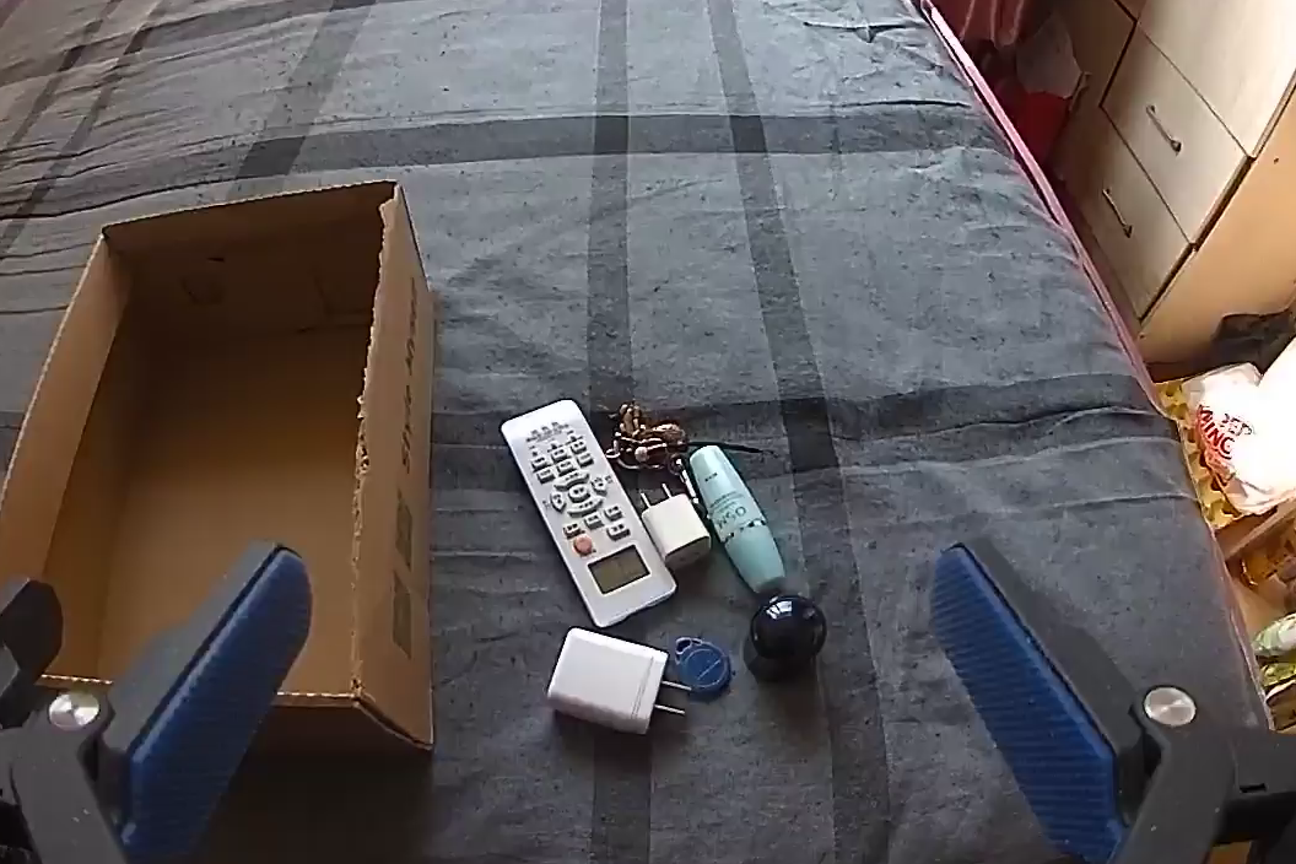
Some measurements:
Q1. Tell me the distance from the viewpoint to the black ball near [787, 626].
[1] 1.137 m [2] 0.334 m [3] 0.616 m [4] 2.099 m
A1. [2]

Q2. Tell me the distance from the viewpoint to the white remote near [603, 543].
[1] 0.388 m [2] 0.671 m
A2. [1]

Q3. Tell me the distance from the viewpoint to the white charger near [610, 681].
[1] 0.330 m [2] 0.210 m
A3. [1]

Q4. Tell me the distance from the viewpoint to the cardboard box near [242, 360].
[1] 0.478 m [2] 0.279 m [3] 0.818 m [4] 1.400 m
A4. [1]

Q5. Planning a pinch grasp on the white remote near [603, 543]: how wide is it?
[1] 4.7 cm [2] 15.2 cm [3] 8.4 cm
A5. [1]

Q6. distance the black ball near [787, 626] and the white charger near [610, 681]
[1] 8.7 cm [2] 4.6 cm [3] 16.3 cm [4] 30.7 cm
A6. [1]

